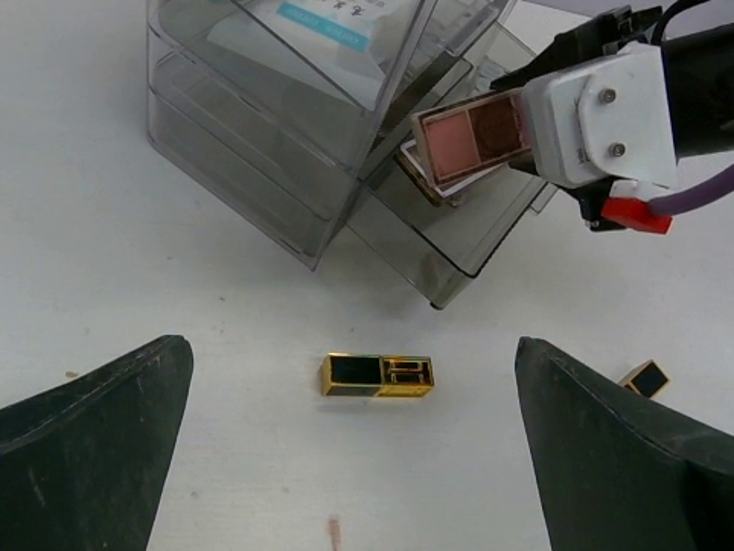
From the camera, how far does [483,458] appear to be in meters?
0.417

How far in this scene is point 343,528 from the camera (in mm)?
366

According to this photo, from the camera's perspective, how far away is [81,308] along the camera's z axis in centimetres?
38.5

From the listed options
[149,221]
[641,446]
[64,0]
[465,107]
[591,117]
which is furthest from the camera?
[64,0]

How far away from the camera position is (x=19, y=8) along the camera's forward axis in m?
0.490

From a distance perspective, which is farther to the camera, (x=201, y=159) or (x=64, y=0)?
(x=64, y=0)

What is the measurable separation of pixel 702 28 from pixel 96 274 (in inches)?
32.23

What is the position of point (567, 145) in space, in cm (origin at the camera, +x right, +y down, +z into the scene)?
(7.3, -4.7, 21.7)

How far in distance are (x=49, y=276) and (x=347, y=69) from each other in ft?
0.767

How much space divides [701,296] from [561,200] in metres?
0.163

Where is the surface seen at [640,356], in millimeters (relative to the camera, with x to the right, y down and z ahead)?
(234, 70, 506)

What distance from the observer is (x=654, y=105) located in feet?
0.693

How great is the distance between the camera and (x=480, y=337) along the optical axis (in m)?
0.467

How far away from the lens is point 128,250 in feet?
1.364

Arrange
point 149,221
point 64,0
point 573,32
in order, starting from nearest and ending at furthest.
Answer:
1. point 573,32
2. point 149,221
3. point 64,0

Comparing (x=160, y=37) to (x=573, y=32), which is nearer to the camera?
(x=573, y=32)

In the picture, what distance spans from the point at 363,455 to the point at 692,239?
1.397ft

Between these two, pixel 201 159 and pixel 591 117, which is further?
pixel 201 159

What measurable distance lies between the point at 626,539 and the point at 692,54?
9.64 inches

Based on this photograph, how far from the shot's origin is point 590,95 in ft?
0.686

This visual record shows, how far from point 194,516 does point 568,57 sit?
0.314 meters

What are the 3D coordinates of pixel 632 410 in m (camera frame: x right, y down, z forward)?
(0.042, 0.022, 0.094)

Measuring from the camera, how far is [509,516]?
0.402 m
